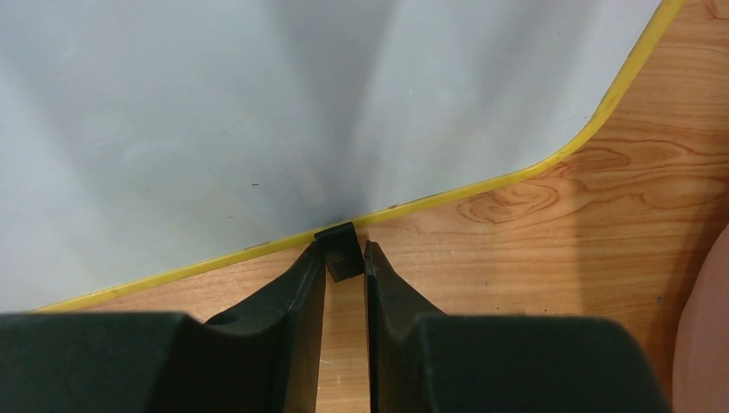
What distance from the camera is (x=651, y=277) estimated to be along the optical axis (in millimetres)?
169

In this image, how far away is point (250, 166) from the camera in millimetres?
89

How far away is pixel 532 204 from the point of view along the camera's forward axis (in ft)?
0.530

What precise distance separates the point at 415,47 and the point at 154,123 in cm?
5.4

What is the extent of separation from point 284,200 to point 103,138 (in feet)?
0.148

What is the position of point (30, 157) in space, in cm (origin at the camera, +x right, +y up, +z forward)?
(-6.4, 0.9, 7.1)

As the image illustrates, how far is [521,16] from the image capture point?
7.4cm

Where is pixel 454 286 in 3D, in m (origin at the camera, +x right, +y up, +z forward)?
(0.040, -0.035, 0.160)

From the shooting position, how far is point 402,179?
0.111 metres

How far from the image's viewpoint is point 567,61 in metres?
0.089

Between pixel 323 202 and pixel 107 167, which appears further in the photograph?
pixel 323 202

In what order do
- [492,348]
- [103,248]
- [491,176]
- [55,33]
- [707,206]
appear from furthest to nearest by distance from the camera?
[707,206]
[491,176]
[103,248]
[55,33]
[492,348]

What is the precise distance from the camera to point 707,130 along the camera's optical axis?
16.8 centimetres

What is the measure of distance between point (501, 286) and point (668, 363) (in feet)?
0.297

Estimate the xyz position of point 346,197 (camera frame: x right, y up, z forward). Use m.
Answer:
(-0.004, 0.002, 0.111)

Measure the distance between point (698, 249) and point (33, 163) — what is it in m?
0.244

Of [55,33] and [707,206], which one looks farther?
[707,206]

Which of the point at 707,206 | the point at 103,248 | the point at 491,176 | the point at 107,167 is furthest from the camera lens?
the point at 707,206

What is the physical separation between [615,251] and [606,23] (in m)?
0.121

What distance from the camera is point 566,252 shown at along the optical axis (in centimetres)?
16.4

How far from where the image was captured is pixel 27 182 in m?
0.076

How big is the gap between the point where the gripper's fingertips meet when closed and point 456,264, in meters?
0.049

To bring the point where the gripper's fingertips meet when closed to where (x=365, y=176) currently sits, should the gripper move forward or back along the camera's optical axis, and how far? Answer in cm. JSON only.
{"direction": "back", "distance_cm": 4.4}

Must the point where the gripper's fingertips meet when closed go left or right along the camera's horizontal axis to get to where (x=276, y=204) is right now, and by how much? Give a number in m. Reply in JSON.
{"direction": "left", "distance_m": 0.018}

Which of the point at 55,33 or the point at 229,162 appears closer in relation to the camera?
the point at 55,33

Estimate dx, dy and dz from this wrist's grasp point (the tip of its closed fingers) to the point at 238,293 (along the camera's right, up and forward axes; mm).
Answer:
(-44, -17, 2)
